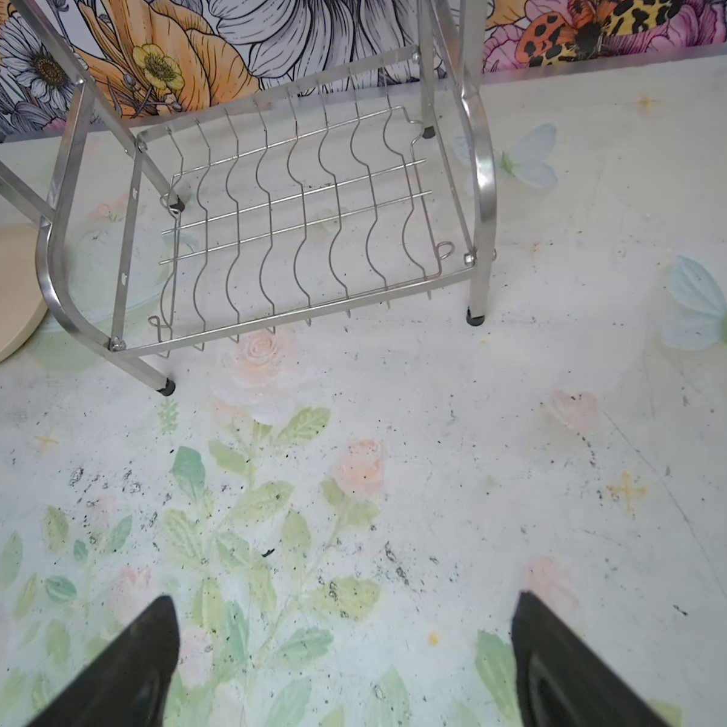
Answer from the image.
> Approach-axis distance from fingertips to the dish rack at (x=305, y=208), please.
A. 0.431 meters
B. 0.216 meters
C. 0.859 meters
A. 0.431 meters
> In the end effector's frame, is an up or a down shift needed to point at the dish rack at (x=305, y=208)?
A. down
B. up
B. up
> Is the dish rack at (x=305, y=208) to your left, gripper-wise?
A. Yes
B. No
A. Yes
